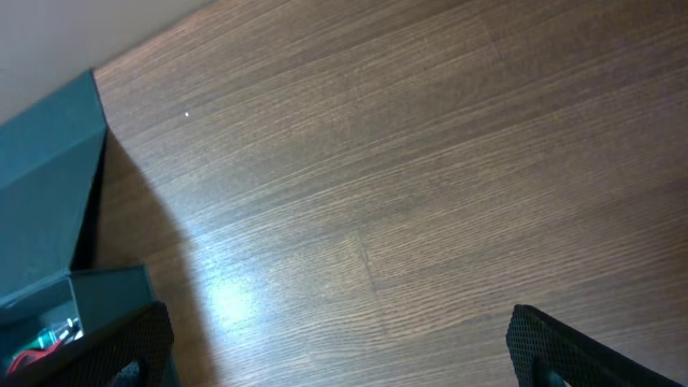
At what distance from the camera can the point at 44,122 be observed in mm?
414

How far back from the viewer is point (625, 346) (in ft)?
0.835

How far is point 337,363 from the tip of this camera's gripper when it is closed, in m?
0.240

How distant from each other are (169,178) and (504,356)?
353mm

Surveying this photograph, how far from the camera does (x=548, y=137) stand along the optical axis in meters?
0.281

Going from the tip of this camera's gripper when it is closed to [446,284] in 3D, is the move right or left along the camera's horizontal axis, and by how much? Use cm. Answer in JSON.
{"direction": "right", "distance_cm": 8.8}

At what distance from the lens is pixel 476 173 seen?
0.956 ft

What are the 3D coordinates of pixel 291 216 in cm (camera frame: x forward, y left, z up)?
(32.8, 4.6, -2.3)

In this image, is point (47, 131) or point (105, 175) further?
point (47, 131)

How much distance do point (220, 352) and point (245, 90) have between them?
0.258 m

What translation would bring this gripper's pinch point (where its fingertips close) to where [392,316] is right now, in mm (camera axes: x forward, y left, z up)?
(202, -45, -71)

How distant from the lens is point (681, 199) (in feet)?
0.836

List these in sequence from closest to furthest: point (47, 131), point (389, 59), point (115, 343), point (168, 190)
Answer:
point (115, 343)
point (389, 59)
point (168, 190)
point (47, 131)

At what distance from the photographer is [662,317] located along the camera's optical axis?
251mm

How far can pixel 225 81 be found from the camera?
360 millimetres

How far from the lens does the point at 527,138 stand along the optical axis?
284mm

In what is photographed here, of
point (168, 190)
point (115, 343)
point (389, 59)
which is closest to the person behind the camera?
point (115, 343)

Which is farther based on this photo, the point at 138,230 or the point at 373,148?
the point at 138,230

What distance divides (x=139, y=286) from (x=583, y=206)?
40.6 centimetres

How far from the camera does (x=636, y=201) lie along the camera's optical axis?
26.2 cm

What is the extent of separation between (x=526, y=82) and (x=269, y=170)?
0.240 metres

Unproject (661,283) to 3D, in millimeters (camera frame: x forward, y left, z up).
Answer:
(253, -235, -67)

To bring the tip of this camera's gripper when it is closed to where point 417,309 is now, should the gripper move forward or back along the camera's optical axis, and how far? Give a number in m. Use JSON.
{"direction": "forward", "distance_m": 0.198}

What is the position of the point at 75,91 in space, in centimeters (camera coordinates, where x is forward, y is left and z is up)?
(40.7, 31.3, 11.8)

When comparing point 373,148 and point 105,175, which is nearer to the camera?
point 373,148

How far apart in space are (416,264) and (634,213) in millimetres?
168

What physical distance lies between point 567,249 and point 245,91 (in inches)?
12.63
